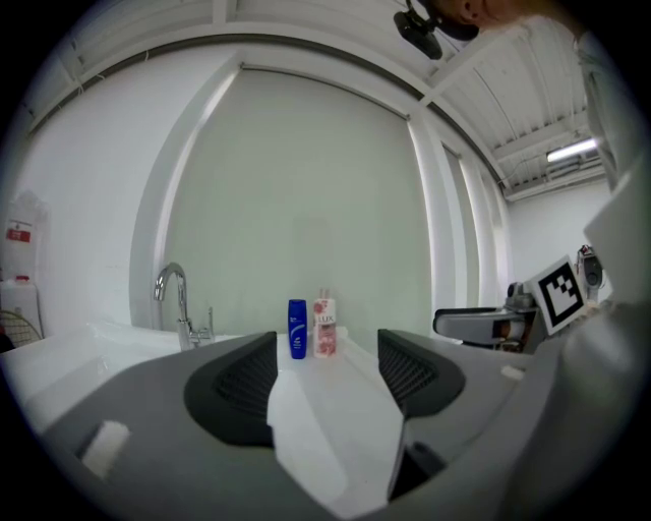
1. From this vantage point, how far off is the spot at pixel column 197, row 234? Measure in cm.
50.0 cm
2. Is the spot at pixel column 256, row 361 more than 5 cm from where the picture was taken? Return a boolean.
True
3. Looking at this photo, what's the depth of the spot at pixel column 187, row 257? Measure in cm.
47.8 cm
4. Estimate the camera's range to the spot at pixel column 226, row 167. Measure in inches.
21.9 in
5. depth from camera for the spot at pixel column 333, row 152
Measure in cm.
75.3 cm
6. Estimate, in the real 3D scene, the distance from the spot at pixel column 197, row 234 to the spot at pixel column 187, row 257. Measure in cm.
10.1 cm
